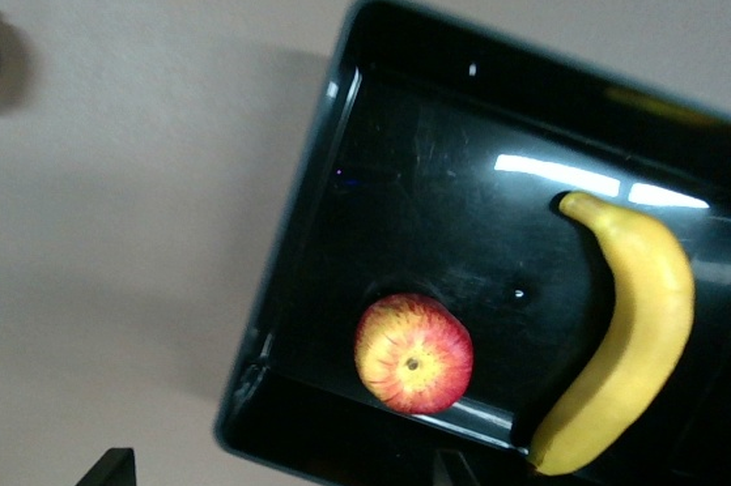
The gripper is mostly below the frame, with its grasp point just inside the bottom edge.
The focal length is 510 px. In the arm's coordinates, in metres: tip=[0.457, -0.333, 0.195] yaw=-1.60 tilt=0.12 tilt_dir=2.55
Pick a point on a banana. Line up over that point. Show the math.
Banana: at (633, 361)
Going straight down, the gripper lands at: (319, 323)
Error right in the picture: about 0.195 m
Error up in the picture: about -0.013 m
Picture right, in the arm's axes = (cos(yaw), sin(yaw)) = (cos(-1.60), sin(-1.60)) = (-0.029, -1.000)
Picture up, in the arm's axes = (-sin(yaw), cos(yaw)) = (1.000, -0.029)
Move = error right * picture right + error up * picture up = 0.195 * (-0.029, -1.000) + (-0.013) * (1.000, -0.029) = (-0.019, -0.195) m
Goal = tip + move = (0.457, -0.333) + (-0.019, -0.195) = (0.438, -0.528) m
Distance to move = sqrt((-0.019)^2 + (-0.195)^2) = 0.196 m
Lined up before the move (within 0.02 m)? 0.196 >= 0.02, so no
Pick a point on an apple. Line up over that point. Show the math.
Apple: at (412, 350)
Going straight down, the gripper lands at: (319, 323)
Error right in the picture: about 0.057 m
Error up in the picture: about 0.002 m
Picture right, in the arm's axes = (cos(yaw), sin(yaw)) = (cos(-1.60), sin(-1.60)) = (-0.029, -1.000)
Picture up, in the arm's axes = (-sin(yaw), cos(yaw)) = (1.000, -0.029)
Move = error right * picture right + error up * picture up = 0.057 * (-0.029, -1.000) + 0.002 * (1.000, -0.029) = (0.000, -0.057) m
Goal = tip + move = (0.457, -0.333) + (0.000, -0.057) = (0.457, -0.390) m
Distance to move = sqrt(0.000^2 + (-0.057)^2) = 0.057 m
Lined up before the move (within 0.02 m)? 0.057 >= 0.02, so no
